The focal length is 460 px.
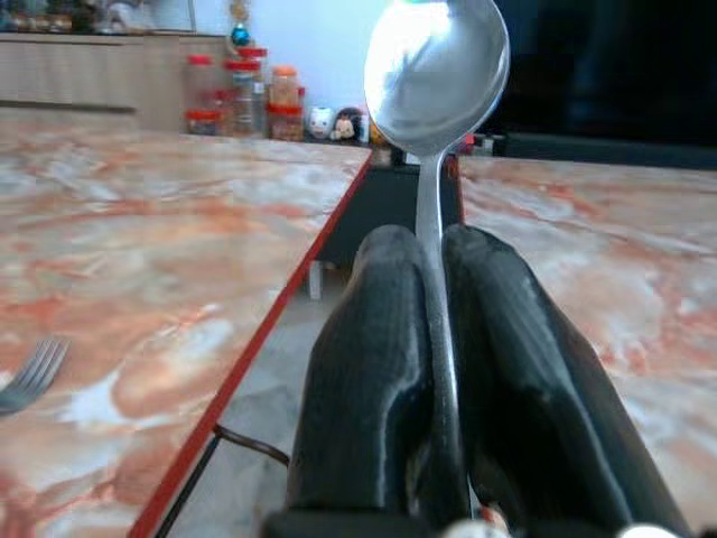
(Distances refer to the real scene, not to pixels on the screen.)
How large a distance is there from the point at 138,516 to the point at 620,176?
859 millimetres

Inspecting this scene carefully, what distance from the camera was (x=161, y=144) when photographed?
0.867 m

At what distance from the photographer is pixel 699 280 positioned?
415 millimetres

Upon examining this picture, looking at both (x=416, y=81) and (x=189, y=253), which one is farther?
(x=189, y=253)

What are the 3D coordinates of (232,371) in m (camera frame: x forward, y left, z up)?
(0.288, 0.080, -0.068)

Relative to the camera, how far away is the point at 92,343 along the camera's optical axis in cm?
30.7

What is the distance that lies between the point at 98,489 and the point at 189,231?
12.27 inches

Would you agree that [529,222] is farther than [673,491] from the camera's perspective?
Yes

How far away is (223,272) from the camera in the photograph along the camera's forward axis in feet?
1.325

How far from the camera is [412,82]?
0.127m

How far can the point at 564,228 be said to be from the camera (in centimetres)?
52.6

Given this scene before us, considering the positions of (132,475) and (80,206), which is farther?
(80,206)

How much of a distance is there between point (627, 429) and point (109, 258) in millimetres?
449

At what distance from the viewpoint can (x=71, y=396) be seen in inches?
10.32

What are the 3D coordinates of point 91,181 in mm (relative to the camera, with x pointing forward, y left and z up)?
(628, 373, 117)

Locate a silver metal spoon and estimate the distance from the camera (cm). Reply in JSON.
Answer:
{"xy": [435, 68], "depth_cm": 12.5}

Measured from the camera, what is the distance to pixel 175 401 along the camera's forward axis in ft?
0.860

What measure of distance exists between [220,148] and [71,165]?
0.248 metres
